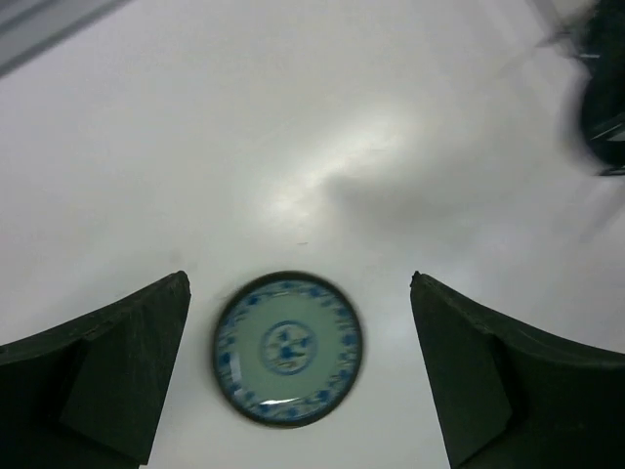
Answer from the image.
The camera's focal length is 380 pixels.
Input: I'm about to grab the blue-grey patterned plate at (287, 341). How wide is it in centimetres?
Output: roughly 14.6cm
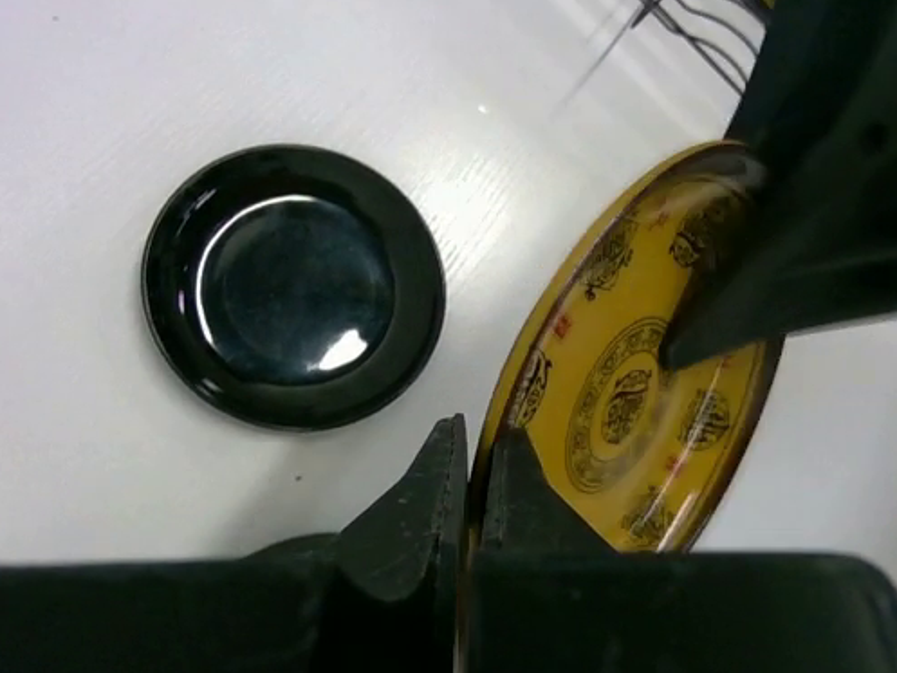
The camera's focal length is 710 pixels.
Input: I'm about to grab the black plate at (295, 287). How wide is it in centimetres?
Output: roughly 14.9cm
